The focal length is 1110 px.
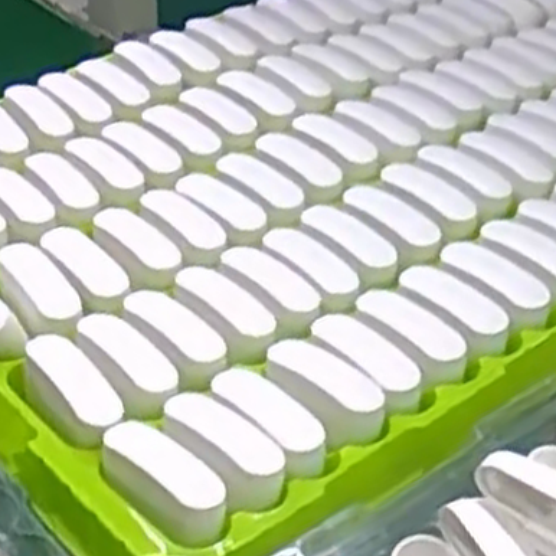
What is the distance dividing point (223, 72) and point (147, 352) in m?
0.263

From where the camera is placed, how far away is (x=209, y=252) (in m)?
0.582

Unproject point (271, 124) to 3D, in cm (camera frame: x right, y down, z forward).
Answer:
(-0.4, -9.4, 68.2)

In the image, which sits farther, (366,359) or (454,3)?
(454,3)

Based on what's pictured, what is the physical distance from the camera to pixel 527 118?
69.3 centimetres

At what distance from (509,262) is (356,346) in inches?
4.22

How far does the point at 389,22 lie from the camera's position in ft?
2.631

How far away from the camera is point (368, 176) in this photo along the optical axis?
2.114 ft

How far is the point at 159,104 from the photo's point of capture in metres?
0.703

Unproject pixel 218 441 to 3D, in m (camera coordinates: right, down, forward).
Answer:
(-0.026, 0.070, 0.471)

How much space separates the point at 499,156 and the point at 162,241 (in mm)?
211

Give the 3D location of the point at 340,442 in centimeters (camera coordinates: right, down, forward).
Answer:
(2.7, 7.2, 48.2)

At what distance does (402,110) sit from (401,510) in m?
0.352

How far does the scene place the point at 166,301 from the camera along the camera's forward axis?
21.76 inches

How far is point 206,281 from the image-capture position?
22.14 inches

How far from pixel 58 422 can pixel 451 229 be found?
241 mm

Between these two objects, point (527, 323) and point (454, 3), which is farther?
point (454, 3)

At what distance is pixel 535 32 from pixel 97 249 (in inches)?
15.24

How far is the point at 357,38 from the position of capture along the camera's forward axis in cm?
78.0

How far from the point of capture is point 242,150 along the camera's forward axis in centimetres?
66.4
